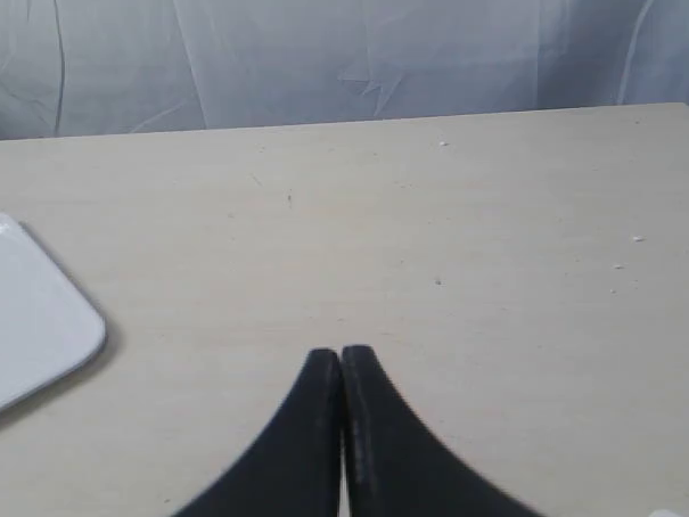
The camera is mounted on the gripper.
Tell me the distance from the viewpoint to pixel 34,495. Use centimetres. 29.8 cm
Checking: how far is pixel 296,21 from my camera right now? Use centimetres. 67.4 cm
How much distance separates the camera from pixel 665,302? Use centimetres. 37.8 cm
Identify the one closer to the camera: pixel 41,341 or pixel 42,464. pixel 42,464
What's the straight distance from pixel 34,495 over to pixel 42,464? Use centimetres. 1.9 cm
How far off is pixel 432,352 from whoever took this picture? Use centimetres. 35.7 cm
